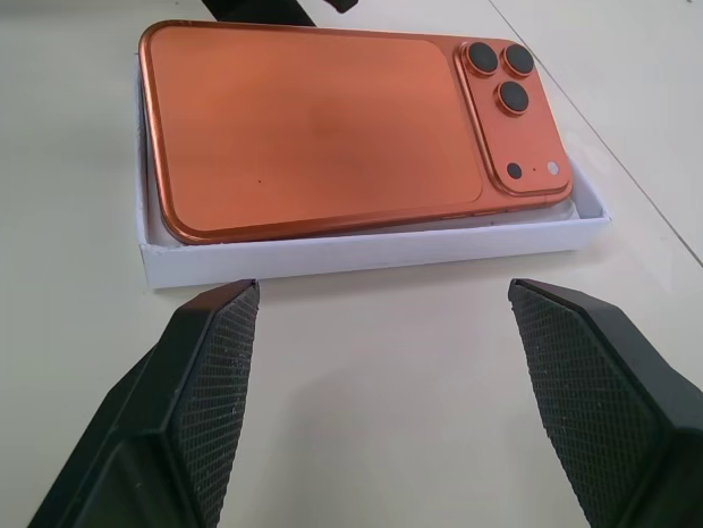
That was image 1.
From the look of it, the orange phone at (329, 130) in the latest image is 15.9 centimetres from the camera.
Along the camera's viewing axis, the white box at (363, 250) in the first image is 15.4 centimetres out.
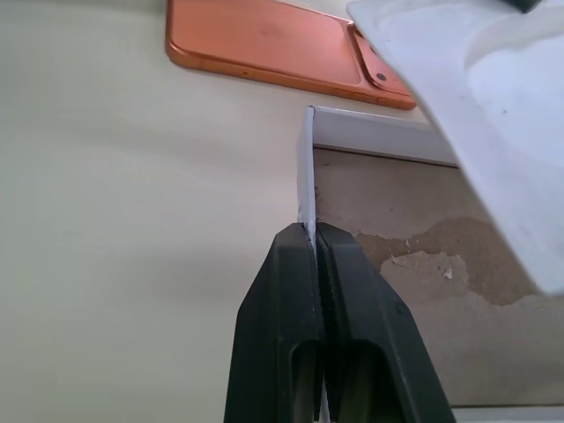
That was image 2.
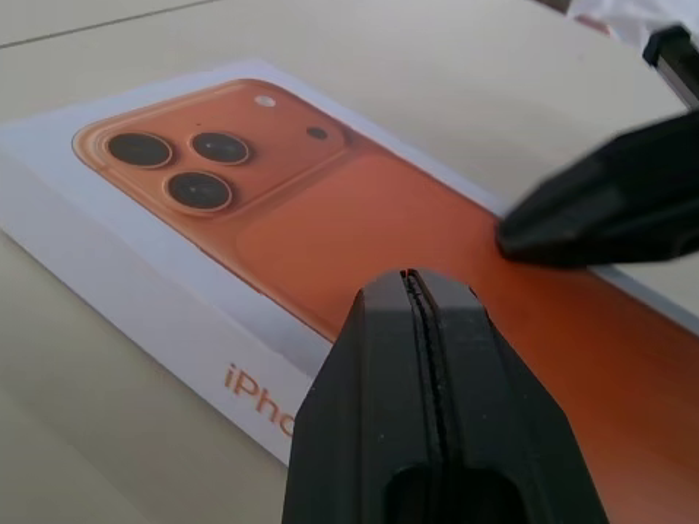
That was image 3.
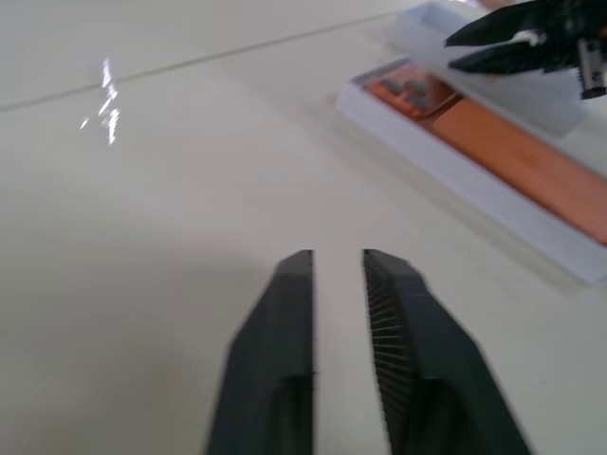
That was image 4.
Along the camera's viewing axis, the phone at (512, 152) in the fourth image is 21.7 centimetres out.
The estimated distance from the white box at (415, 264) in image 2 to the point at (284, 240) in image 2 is 6.0 centimetres.
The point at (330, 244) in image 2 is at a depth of 7.6 centimetres.
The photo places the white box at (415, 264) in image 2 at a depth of 11.8 centimetres.
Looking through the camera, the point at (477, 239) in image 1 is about 17.1 centimetres away.
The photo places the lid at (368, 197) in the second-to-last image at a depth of 15.5 centimetres.
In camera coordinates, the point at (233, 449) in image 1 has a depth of 8.0 centimetres.
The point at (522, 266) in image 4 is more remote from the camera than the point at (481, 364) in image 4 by 12.1 centimetres.
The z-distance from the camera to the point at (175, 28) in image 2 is 19.5 centimetres.
